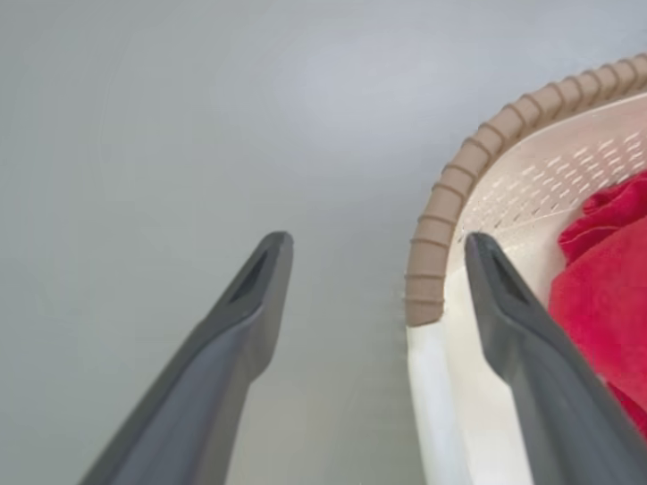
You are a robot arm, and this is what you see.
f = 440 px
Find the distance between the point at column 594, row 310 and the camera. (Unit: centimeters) Approximately 18.1 cm.
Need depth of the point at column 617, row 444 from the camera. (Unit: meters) About 0.058 m from the camera.
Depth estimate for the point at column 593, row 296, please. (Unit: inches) 7.2 in from the camera.
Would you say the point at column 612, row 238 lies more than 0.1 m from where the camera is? Yes.
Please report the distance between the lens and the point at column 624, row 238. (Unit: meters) Somewhere near 0.177 m.
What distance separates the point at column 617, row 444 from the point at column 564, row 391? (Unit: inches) Somewhere around 0.4 in.
